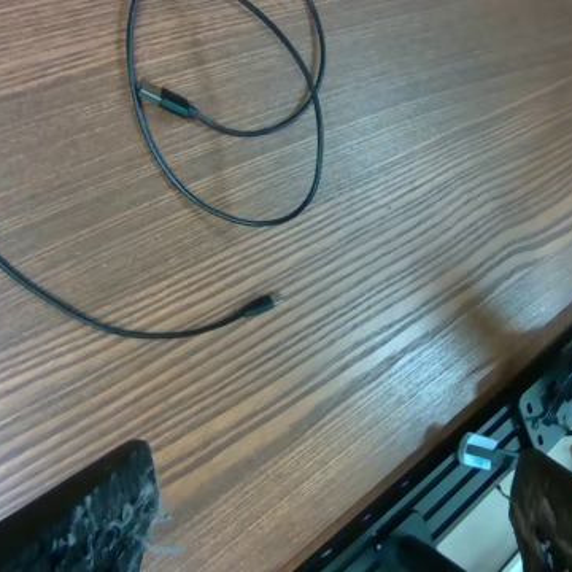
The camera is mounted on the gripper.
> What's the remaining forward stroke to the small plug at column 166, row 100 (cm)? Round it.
Around 25 cm
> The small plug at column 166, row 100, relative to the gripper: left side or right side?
Left
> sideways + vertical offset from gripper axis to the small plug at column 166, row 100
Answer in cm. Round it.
Left: 10 cm / up: 4 cm
